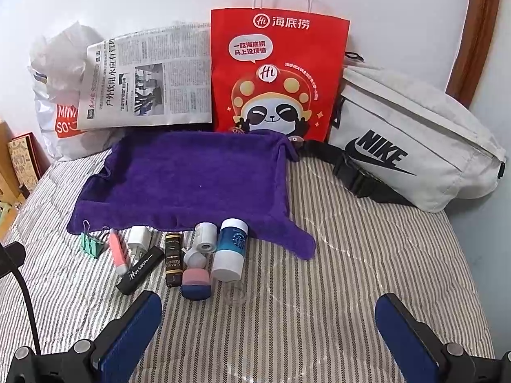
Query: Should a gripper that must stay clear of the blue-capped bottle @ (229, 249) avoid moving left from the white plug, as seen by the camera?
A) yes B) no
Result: B
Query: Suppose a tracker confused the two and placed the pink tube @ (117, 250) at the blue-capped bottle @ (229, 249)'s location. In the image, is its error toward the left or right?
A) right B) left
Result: A
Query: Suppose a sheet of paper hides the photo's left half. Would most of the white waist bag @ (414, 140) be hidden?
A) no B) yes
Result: A
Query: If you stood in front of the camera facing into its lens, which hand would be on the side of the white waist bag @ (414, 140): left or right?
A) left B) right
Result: A
